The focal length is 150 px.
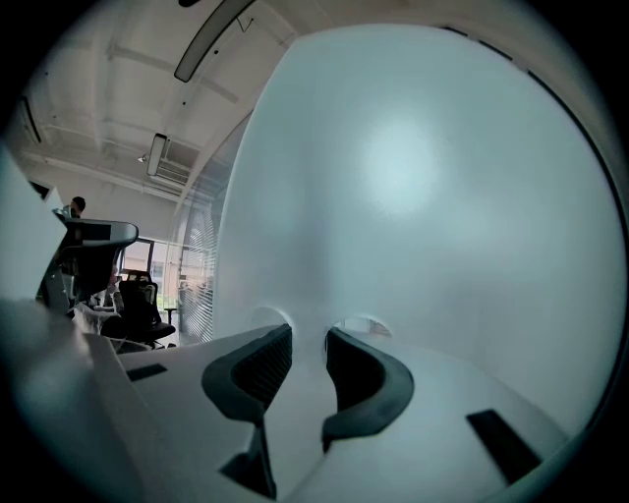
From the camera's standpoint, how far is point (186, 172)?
243.2 cm

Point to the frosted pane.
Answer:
(424,177)

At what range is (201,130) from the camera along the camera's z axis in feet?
6.240
